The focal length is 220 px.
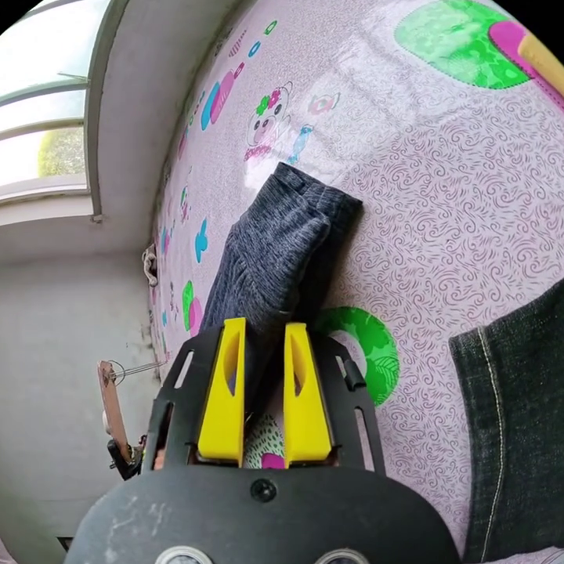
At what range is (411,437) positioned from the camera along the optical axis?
12.9cm

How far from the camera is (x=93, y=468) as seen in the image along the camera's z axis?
98.2cm

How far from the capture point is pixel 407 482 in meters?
0.118

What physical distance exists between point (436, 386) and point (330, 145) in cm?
23.2

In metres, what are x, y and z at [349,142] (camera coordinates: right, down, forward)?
(0.065, -0.133, 0.185)

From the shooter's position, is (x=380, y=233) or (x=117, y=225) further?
(x=117, y=225)

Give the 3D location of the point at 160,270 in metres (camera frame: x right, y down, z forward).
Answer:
(-0.741, -0.091, 1.234)

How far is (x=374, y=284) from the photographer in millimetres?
170

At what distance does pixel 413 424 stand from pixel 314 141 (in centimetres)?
28.5

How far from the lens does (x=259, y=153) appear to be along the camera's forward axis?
12.28 inches

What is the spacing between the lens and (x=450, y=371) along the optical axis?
0.117 m

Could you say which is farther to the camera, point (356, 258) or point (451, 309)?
point (356, 258)

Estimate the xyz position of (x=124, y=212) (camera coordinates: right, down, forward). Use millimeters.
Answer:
(-1241, -610, 1460)

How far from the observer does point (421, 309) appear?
0.140 m

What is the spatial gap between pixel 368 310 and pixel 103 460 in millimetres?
2403

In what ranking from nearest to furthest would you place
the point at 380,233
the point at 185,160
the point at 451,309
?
the point at 451,309 < the point at 380,233 < the point at 185,160

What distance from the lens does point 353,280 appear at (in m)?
0.187

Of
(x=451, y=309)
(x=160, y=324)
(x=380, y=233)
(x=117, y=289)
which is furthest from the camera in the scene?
(x=117, y=289)

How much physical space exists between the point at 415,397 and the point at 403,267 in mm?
97

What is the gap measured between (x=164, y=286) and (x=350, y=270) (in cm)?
113.4

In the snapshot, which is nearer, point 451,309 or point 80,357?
point 451,309

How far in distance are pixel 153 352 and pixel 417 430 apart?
2.204 meters

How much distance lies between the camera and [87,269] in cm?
163.5
